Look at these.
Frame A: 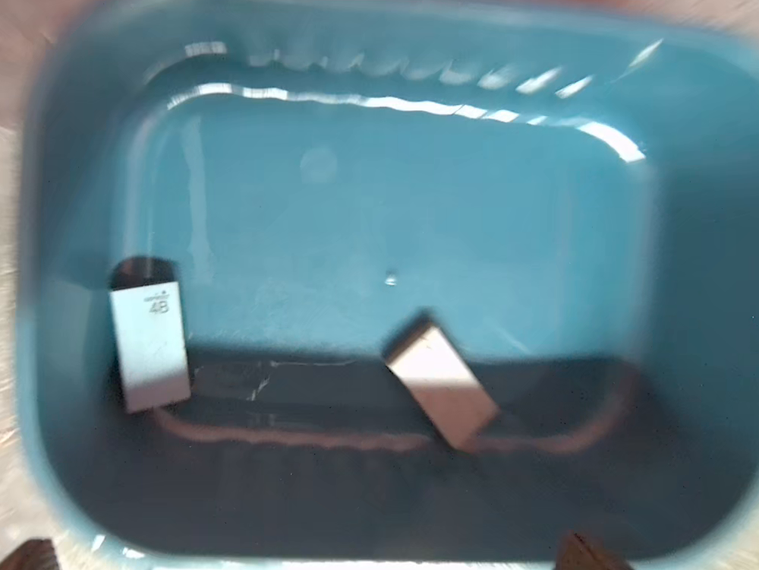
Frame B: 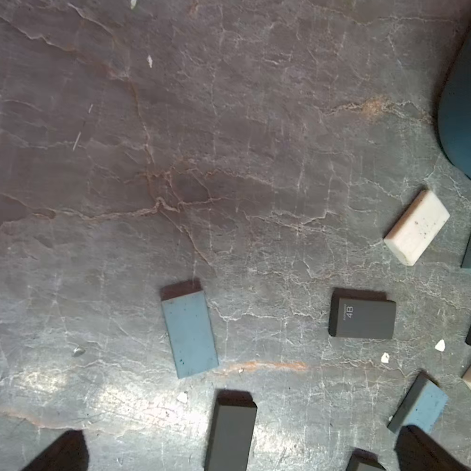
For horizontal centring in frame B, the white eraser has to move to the left.
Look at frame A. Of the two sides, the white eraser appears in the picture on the left.
